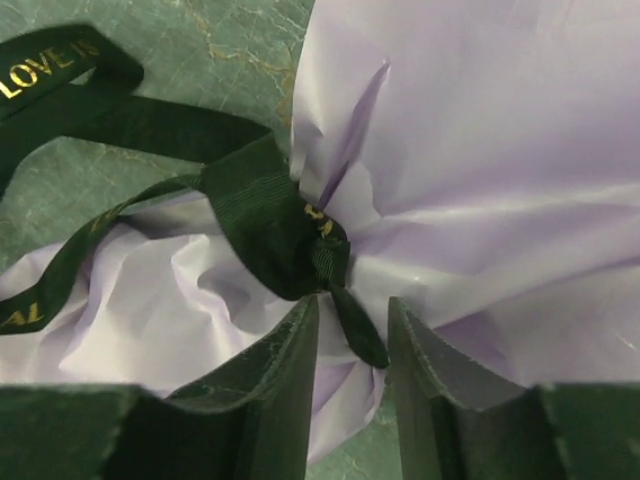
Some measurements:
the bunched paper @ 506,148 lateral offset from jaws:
0.051 metres to the right
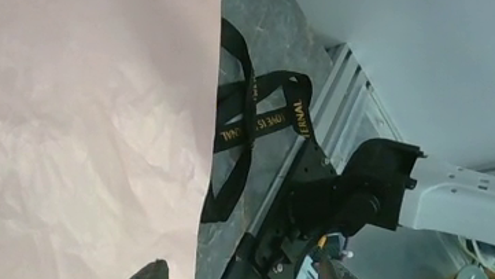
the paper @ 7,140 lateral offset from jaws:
0.168 metres to the left
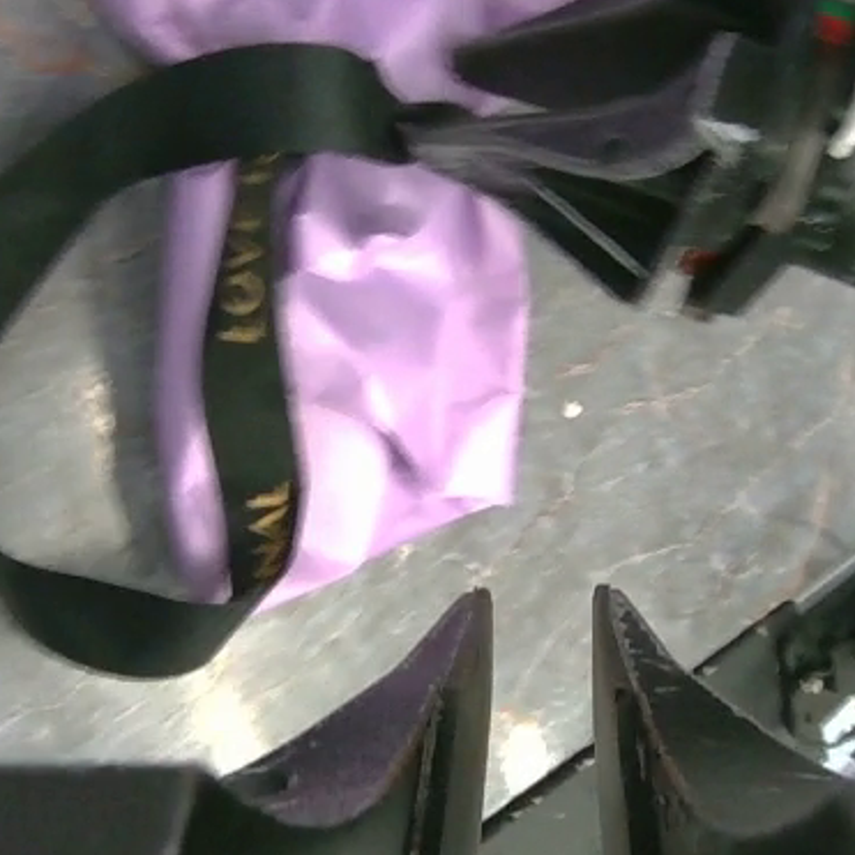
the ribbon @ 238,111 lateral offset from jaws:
0.074 metres to the left
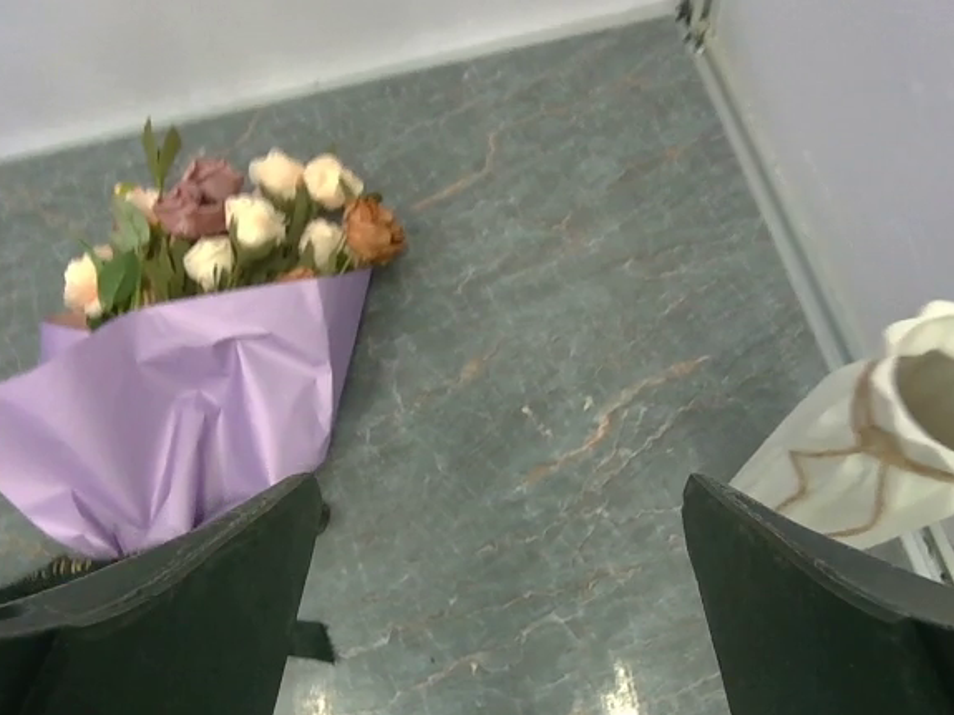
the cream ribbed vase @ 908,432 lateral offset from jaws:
0.148 metres to the right
